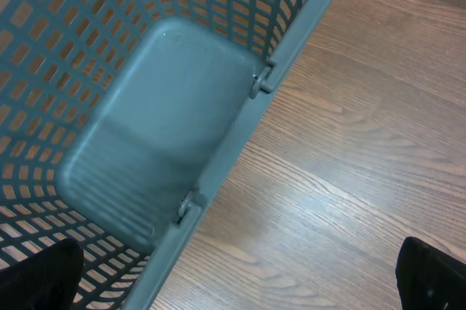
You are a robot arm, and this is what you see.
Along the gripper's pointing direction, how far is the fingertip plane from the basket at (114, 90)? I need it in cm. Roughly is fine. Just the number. 40
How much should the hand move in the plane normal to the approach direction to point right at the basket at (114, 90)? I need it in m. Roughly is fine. left: 0.20; down: 0.04
